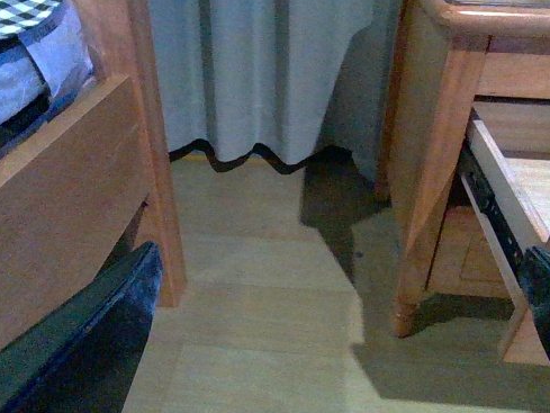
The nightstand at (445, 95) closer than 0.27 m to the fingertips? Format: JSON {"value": false}
